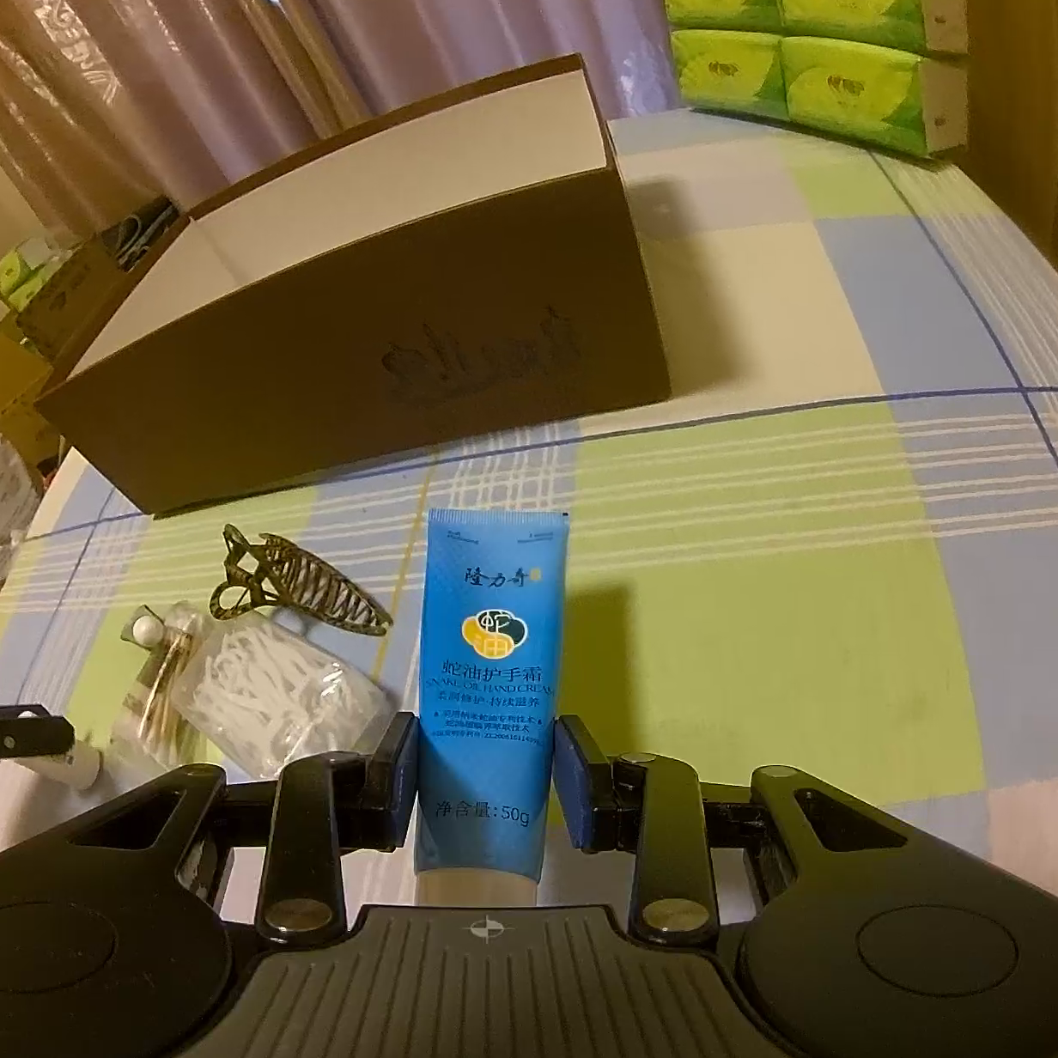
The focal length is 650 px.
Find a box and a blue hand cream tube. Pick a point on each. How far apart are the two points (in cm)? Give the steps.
Box: pixel (437, 274), depth ≈ 23.5 cm
Blue hand cream tube: pixel (495, 565), depth ≈ 14.2 cm
Difference in the image plane ≈ 11.9 cm
Depth difference = 23.5 - 14.2 = 9.3 cm
Distance = √(difference in the image plane² + depth difference²) = √(11.9² + 9.3²) = 15.1 cm
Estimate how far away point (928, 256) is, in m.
0.28
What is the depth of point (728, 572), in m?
0.23
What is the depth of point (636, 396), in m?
0.28
